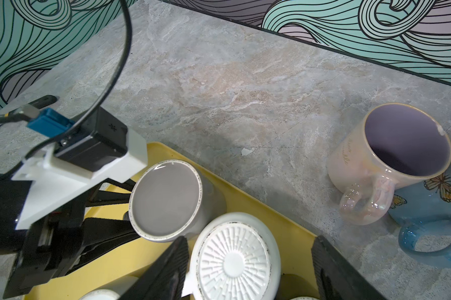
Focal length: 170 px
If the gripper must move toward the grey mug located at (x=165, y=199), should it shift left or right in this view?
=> left
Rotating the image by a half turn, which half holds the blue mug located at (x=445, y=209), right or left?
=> left
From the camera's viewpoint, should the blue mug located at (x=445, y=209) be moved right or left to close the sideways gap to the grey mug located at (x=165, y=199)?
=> left
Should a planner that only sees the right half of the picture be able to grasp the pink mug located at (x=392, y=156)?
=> yes
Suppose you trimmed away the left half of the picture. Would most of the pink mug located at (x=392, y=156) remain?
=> yes
